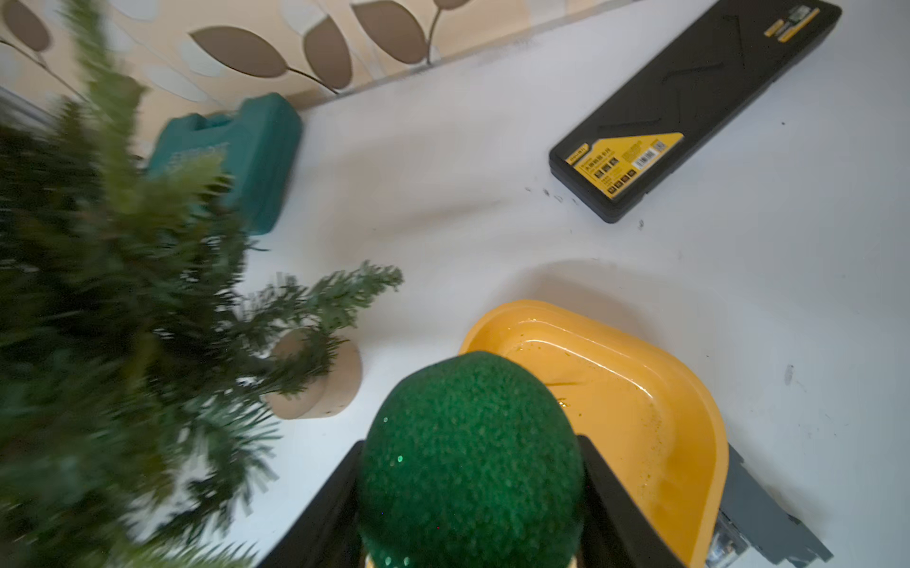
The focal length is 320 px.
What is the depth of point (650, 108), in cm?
28.4
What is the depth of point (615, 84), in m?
0.337
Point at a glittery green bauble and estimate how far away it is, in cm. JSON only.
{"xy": [472, 480], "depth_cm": 6.7}
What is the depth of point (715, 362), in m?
0.238
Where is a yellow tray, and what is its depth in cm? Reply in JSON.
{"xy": [633, 399], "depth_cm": 24.4}
